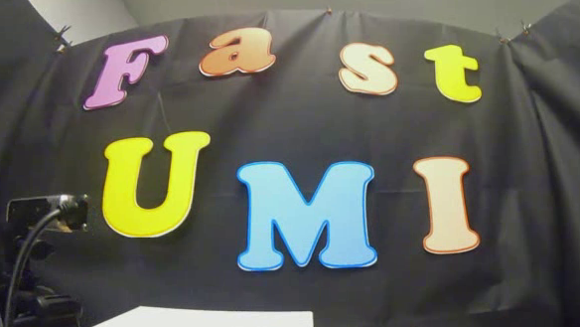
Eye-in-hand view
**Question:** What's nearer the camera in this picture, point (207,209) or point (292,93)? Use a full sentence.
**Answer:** Of point (292,93) and point (207,209), the one nearer the lens is point (207,209).

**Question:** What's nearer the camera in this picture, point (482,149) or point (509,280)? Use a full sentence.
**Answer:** Of point (509,280) and point (482,149), the one nearer the lens is point (509,280).

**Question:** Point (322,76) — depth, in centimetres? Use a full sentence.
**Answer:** The distance from the camera to point (322,76) is 91.5 cm.

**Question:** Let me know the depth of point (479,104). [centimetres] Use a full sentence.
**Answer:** The z-distance from the camera to point (479,104) is 87.3 cm.

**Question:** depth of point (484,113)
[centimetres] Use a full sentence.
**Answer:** The range from the camera to point (484,113) is 85.7 cm.

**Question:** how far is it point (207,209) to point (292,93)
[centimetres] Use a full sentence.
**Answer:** The actual distance between point (207,209) and point (292,93) is close to 42.1 cm.

